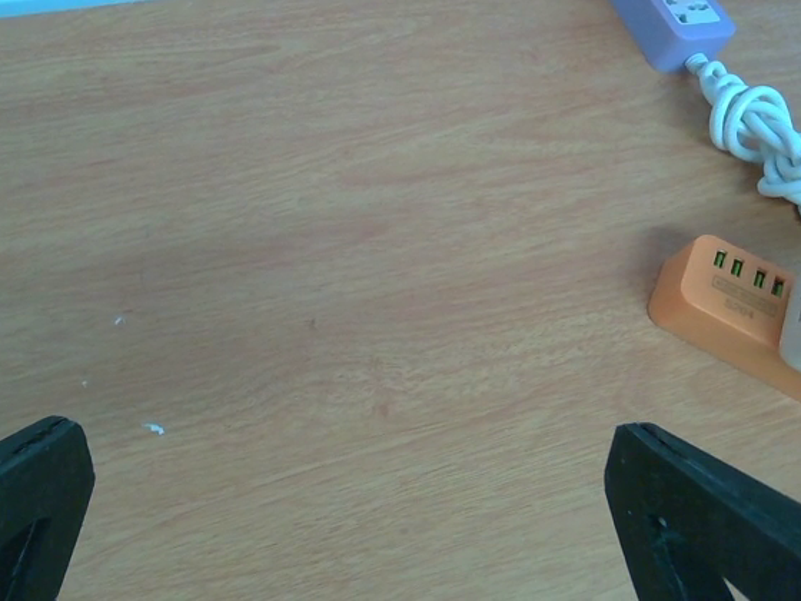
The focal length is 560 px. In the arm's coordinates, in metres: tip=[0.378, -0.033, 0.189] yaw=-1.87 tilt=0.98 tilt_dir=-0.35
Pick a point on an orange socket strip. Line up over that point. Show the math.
Orange socket strip: at (738, 301)
Going straight down, the gripper lands at: (317, 529)
Offset right in the image ≈ 0.212 m
Offset up in the image ≈ 0.108 m
Image right, in the arm's axes = (cos(yaw), sin(yaw)) = (cos(-1.87), sin(-1.87)) = (-0.295, -0.956)
Image up, in the arm's axes = (-sin(yaw), cos(yaw)) = (0.956, -0.295)
Move = offset right × image right + offset up × image up = 0.212 × (-0.295, -0.956) + 0.108 × (0.956, -0.295) = (0.041, -0.235) m
New position = tip + move = (0.378, -0.033) + (0.041, -0.235) = (0.419, -0.268) m
Length of the move = √(0.041² + (-0.235)²) = 0.239 m
Lined up to begin with (within 0.02 m)? 0.239 ≥ 0.02, so no
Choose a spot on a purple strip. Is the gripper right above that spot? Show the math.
Purple strip: at (674, 12)
Going straight down, the gripper lands at: (317, 529)
Offset right in the image ≈ 0.239 m
Offset up in the image ≈ 0.334 m
Image right, in the arm's axes = (cos(yaw), sin(yaw)) = (cos(-1.87), sin(-1.87)) = (-0.295, -0.956)
Image up, in the arm's axes = (-sin(yaw), cos(yaw)) = (0.956, -0.295)
Move = offset right × image right + offset up × image up = 0.239 × (-0.295, -0.956) + 0.334 × (0.956, -0.295) = (0.249, -0.327) m
New position = tip + move = (0.378, -0.033) + (0.249, -0.327) = (0.627, -0.360) m
Length of the move = √(0.249² + (-0.327)²) = 0.411 m
Lined up (within 0.02 m)? 0.411 ≥ 0.02, so no
